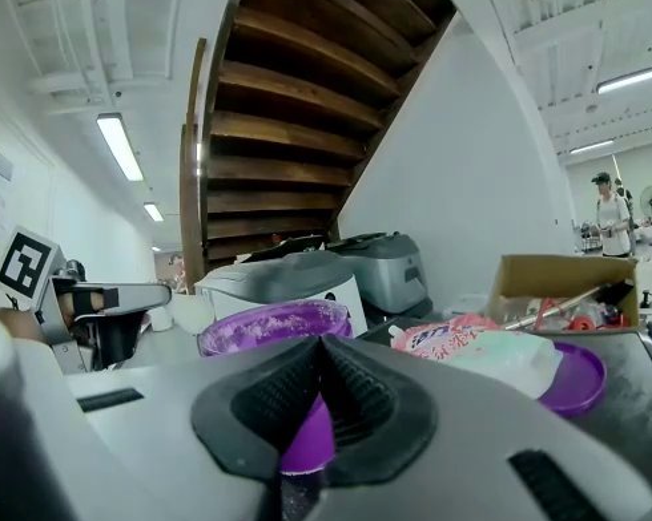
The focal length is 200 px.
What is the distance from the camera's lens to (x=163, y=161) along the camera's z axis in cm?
202.7

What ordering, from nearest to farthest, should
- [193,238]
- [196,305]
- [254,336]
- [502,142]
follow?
1. [196,305]
2. [254,336]
3. [502,142]
4. [193,238]

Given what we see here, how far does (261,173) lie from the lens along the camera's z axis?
122.3 centimetres

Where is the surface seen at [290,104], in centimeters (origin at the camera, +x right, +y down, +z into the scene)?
(-20.4, -88.4, 93.1)

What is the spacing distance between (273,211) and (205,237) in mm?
589

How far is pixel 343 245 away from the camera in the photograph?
1.183 meters

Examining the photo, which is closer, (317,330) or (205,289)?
(317,330)

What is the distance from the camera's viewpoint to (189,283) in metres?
1.365

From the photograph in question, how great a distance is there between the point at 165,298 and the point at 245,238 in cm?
167.4

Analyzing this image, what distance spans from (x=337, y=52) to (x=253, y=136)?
27.06 inches

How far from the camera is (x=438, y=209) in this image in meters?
1.182

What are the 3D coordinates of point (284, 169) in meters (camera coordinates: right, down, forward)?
(-0.302, -0.646, 1.319)

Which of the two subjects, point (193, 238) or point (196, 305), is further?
point (193, 238)

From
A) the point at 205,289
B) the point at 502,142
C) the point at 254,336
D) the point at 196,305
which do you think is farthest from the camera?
the point at 502,142

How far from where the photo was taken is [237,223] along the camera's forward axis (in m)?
1.553

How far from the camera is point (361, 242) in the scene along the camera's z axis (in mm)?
1129

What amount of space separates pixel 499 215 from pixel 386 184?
82.6 cm

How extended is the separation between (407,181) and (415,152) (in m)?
0.215

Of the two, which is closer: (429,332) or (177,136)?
(429,332)

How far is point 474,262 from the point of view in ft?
3.528

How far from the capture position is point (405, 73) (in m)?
1.035

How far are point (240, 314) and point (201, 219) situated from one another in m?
1.293

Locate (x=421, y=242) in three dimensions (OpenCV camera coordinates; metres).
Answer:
(0.670, -0.117, 1.329)
